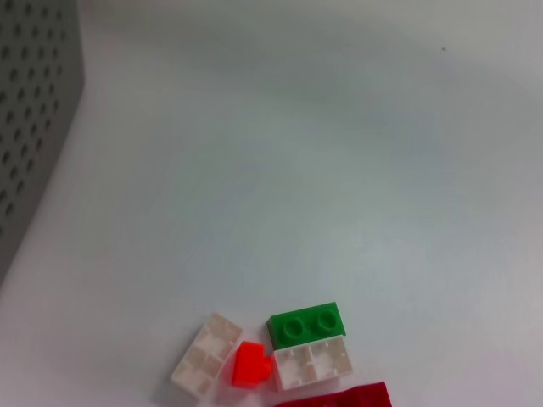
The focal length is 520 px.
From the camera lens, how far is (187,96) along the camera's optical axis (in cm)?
27.7

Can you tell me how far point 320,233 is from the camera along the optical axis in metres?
0.25

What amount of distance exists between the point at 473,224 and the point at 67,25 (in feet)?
0.70

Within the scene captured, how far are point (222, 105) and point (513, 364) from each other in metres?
0.19

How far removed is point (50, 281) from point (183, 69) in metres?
0.13

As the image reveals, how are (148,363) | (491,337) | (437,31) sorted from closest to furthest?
(148,363) → (491,337) → (437,31)

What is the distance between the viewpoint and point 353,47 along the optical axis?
0.32 m

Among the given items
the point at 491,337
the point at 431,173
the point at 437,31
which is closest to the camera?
the point at 491,337

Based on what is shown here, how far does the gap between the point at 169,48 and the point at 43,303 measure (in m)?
0.15

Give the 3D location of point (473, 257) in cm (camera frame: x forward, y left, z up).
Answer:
(26.2, -10.4, -2.6)

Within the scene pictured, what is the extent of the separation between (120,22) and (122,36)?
0.034 feet

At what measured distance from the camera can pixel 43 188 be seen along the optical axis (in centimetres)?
22.3

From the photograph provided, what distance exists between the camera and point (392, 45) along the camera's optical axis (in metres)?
0.32

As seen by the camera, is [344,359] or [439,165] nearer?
[344,359]

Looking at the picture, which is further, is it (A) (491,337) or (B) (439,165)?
(B) (439,165)

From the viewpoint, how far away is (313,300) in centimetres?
23.6

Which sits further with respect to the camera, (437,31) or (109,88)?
(437,31)

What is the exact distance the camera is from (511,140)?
30.4cm

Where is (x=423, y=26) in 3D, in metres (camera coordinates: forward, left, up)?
(0.337, -0.102, 0.116)

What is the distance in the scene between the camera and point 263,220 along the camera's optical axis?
0.821 feet

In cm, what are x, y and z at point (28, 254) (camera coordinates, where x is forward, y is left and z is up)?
(22.2, 10.1, -2.1)

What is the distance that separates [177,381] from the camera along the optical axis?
20.5cm

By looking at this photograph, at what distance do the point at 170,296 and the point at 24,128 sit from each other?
0.292 feet
